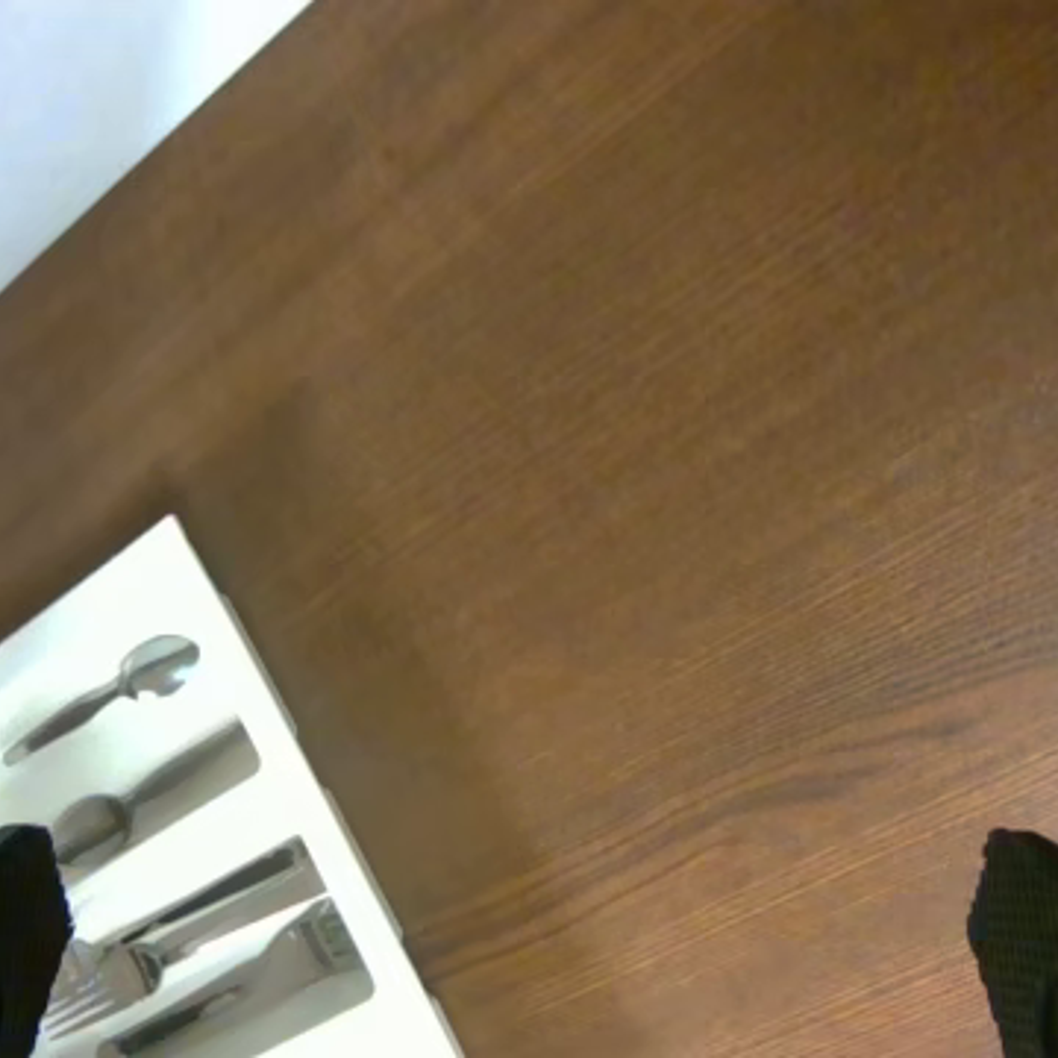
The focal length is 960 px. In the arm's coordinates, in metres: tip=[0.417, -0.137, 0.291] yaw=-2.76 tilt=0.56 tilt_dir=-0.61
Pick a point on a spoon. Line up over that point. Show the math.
Spoon: at (154, 671)
Going straight down, the gripper lands at: (756, 636)
Offset right in the picture ≈ -0.284 m
Offset up in the picture ≈ -0.025 m
Picture right, in the arm's axes = (cos(yaw), sin(yaw)) = (cos(-2.76), sin(-2.76)) = (-0.928, -0.372)
Picture up, in the arm's axes = (-sin(yaw), cos(yaw)) = (0.372, -0.928)
Move = offset right × picture right + offset up × picture up = -0.284 × (-0.928, -0.372) + (-0.025) × (0.372, -0.928) = (0.254, 0.129) m
Target = tip + move = (0.417, -0.137) + (0.254, 0.129) = (0.671, -0.008) m
Distance to move = √(0.254² + 0.129²) = 0.285 m
Already lined up (within 0.02 m)? 0.285 ≥ 0.02, so no
